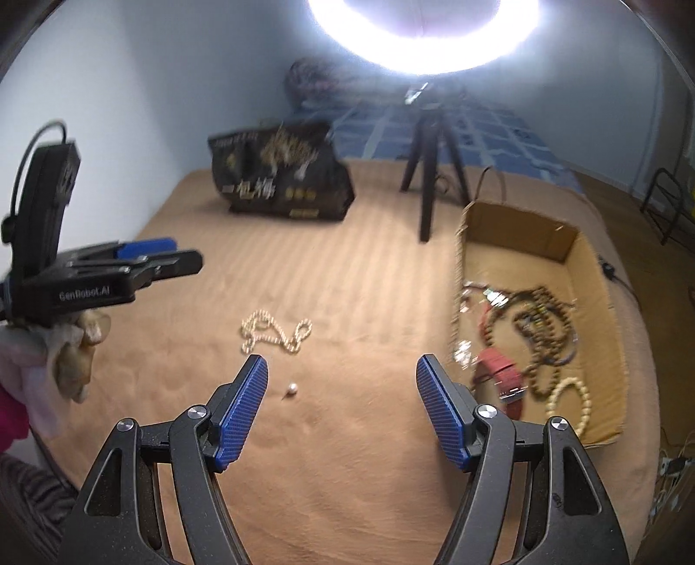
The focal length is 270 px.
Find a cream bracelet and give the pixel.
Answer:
[569, 402]

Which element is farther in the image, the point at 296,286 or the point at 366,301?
the point at 296,286

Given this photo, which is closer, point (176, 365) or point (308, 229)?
point (176, 365)

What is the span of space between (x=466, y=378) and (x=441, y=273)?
0.431 ft

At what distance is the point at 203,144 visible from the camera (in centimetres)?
61.8

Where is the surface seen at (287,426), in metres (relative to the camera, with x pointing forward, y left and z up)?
(0.211, 0.048, -0.121)

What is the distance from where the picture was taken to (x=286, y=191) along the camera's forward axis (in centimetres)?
37.4

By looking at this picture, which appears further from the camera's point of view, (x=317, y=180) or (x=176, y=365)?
(x=317, y=180)

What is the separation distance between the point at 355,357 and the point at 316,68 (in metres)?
1.087

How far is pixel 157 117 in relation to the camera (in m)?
0.442

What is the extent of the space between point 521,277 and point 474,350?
0.121 m

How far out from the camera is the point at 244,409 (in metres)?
0.084

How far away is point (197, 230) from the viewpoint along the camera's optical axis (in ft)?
1.415

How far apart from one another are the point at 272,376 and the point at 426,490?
0.579 feet

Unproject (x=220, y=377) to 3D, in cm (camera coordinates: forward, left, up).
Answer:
(24.9, 12.7, -9.2)

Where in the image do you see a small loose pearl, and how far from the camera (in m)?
[291,390], 0.230 m

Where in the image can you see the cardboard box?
(606, 322)

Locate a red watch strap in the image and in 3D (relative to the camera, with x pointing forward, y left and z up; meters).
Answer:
[500, 370], at (0.155, -0.109, -0.056)

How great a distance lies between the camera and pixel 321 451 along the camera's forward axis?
194mm

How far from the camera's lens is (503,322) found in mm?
239

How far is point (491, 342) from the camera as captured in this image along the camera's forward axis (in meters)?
0.224
